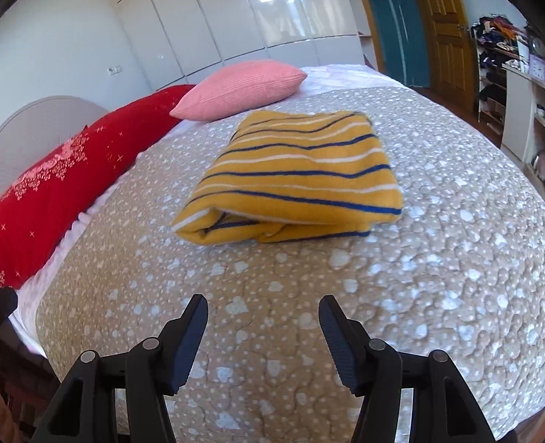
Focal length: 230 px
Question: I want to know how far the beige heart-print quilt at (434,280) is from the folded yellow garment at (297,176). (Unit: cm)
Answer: The distance is about 14.8 cm.

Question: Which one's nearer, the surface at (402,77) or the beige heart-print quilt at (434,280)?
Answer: The closer one is the beige heart-print quilt at (434,280).

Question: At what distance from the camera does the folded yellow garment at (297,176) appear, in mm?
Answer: It's about 206 mm away.

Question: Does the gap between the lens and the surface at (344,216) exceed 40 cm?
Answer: No

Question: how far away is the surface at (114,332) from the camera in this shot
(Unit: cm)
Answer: Maybe 17.8 cm.

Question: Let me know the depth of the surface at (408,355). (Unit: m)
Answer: The camera is 0.064 m from the surface at (408,355).

